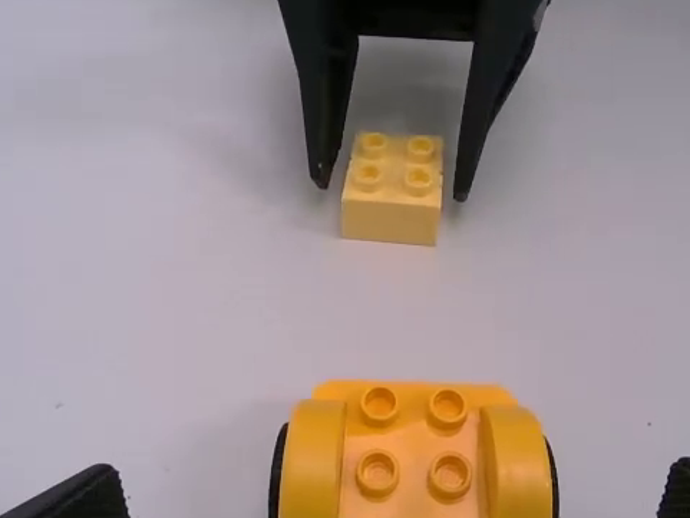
Question: If I'm looking through this camera, how far away is the point at (164,204)?
Answer: Looks like 20.9 cm.

Question: I need to know which is nearer the camera, the point at (185,125) or the point at (501,259).
Answer: The point at (501,259) is closer to the camera.

Question: Which is nearer in depth, the point at (438,307) or the point at (673,91)?
Answer: It's the point at (438,307).

Question: I'd like to know the distance between the point at (673,91) and the point at (164,204).
Answer: I'd say 22.9 cm.

Question: Estimate the camera's range to the point at (505,286).
Answer: About 18.1 cm from the camera.

